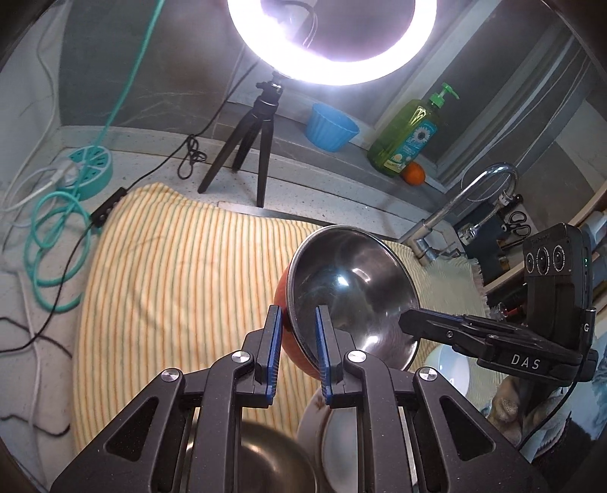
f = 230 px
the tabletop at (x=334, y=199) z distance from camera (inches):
19.8
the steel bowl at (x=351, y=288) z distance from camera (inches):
6.9
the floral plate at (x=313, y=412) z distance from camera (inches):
7.5
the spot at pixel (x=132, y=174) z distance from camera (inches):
11.9
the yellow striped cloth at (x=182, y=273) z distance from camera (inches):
9.3
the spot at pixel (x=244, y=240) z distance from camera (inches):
11.8
